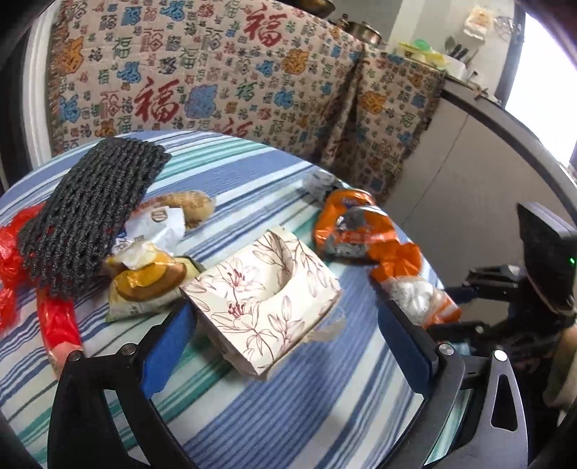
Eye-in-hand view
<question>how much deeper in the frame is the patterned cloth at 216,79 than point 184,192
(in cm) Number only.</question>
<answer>27.6</answer>
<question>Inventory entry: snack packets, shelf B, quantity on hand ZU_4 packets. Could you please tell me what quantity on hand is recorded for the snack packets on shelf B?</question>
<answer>The recorded quantity on hand is ZU_4 packets.</answer>
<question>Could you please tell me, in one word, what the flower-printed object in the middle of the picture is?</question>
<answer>Box</answer>
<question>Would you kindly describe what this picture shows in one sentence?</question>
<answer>A black gripper is over a striped cloth with a floral box, some wrapped packages and a black textured item on it, and a patterned cloth hangs behind.</answer>
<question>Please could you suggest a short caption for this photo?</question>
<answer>Gripper above a cluttered striped cloth</answer>
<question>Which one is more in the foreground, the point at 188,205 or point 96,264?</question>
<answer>point 96,264</answer>
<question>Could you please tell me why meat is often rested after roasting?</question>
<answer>To help it keep its juices</answer>
